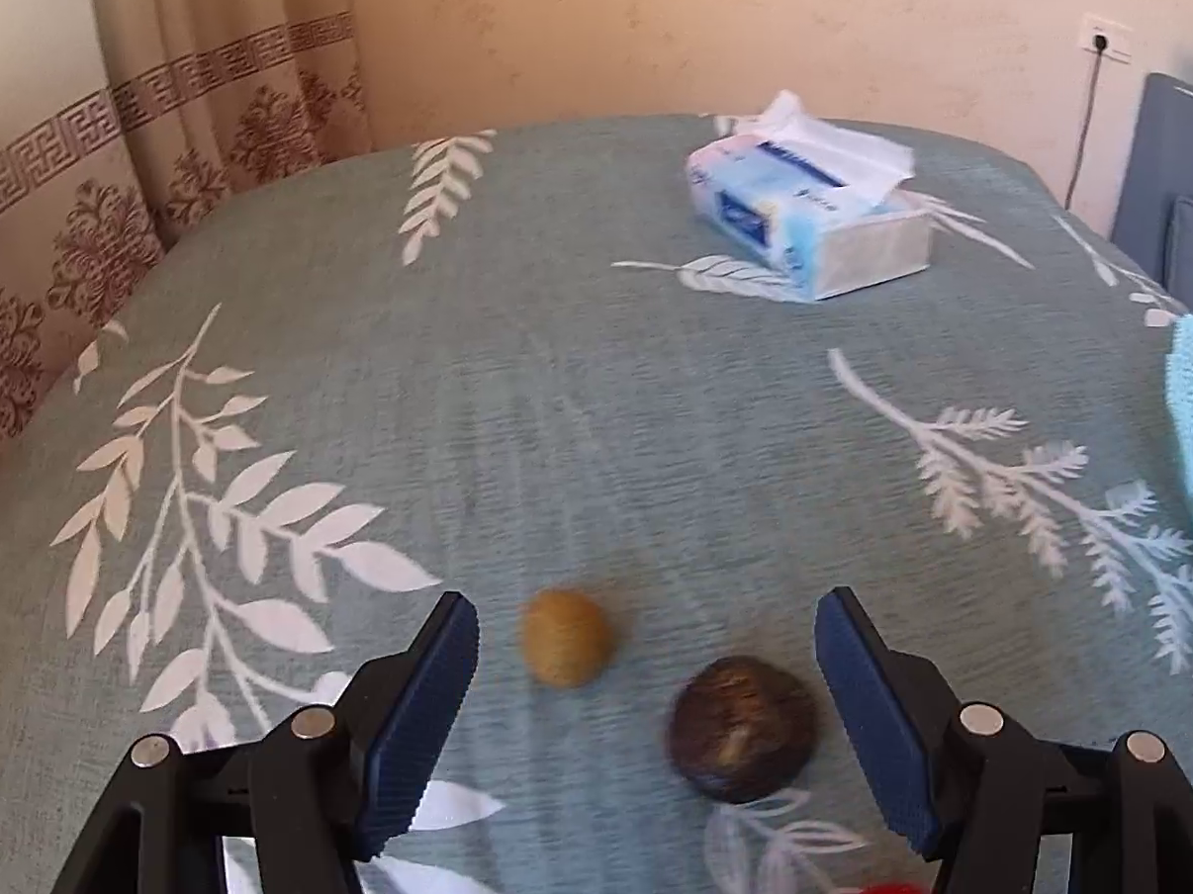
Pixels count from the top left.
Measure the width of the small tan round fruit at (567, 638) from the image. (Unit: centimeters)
Approximately 2.6 cm
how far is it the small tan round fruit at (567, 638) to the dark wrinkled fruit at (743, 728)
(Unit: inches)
Approximately 2.1 in
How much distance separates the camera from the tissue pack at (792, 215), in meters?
Approximately 0.283 m
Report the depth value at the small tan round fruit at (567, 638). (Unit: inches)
Approximately 6.2 in
